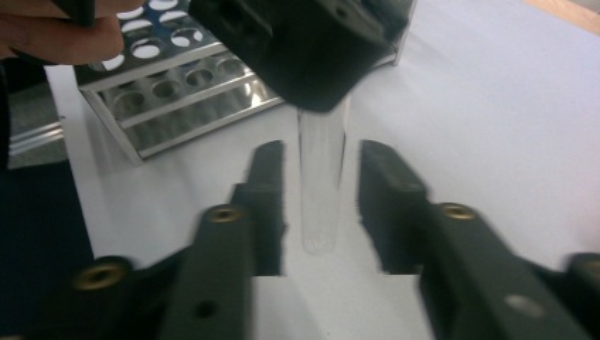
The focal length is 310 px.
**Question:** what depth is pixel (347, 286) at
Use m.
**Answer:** 0.173 metres.

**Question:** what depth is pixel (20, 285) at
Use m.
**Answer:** 0.202 metres.

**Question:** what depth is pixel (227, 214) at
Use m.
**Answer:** 0.065 metres.

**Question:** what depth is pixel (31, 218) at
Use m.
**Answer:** 0.235 metres.

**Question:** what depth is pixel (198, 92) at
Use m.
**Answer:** 0.205 metres.

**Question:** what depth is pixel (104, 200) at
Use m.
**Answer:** 0.204 metres.

